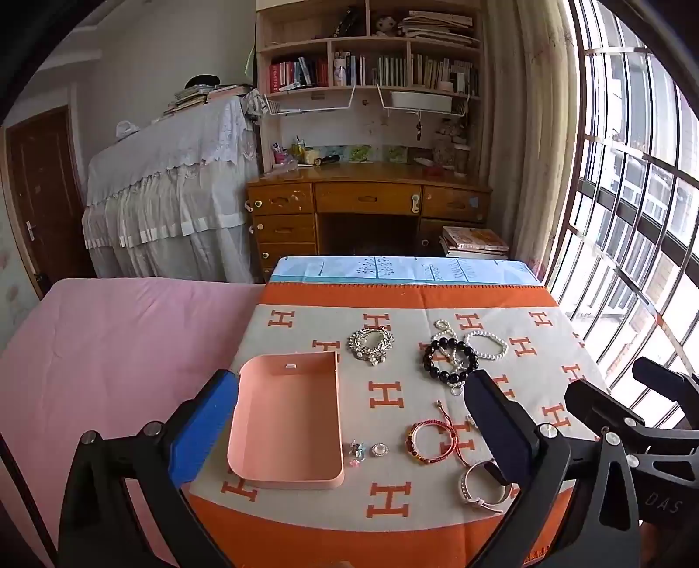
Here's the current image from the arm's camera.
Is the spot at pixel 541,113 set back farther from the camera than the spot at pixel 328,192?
no

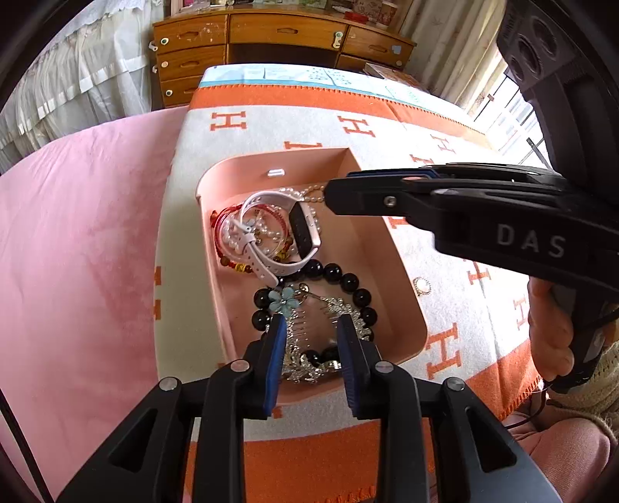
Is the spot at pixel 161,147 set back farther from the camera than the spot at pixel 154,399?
yes

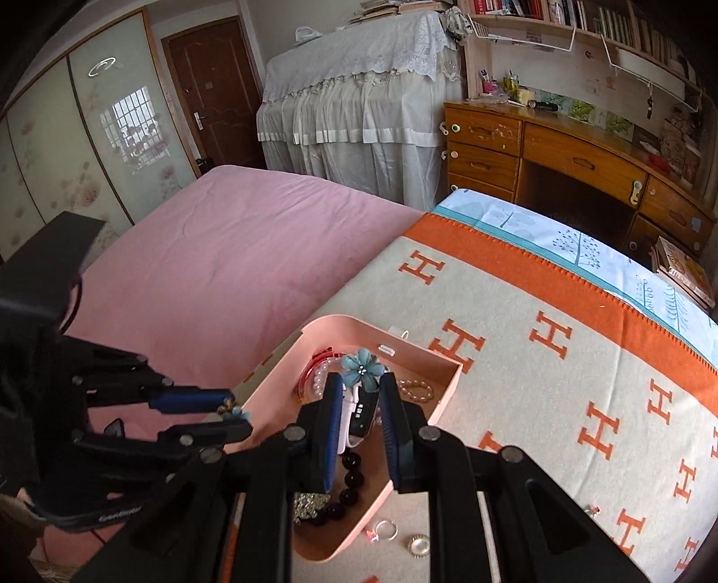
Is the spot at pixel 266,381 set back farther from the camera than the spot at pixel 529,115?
no

